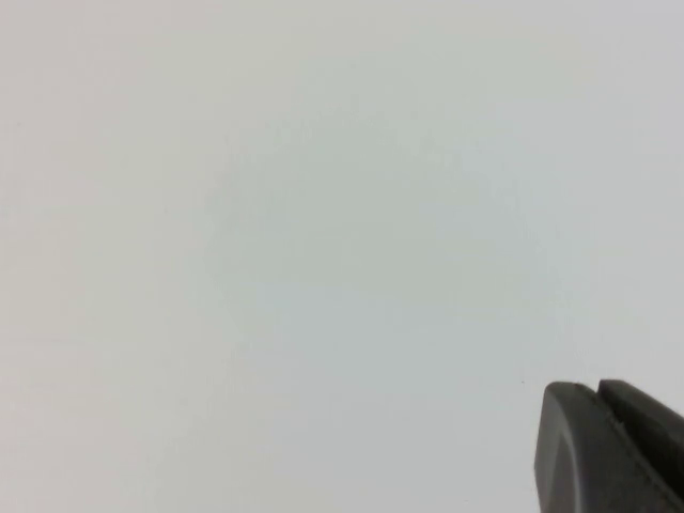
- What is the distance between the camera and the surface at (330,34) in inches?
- 15.0 inches.
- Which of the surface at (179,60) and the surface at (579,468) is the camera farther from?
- The surface at (179,60).
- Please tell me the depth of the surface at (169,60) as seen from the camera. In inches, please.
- 15.2 inches.
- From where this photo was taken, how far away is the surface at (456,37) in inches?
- 14.9 inches.
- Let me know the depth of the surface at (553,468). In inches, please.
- 4.1 inches.
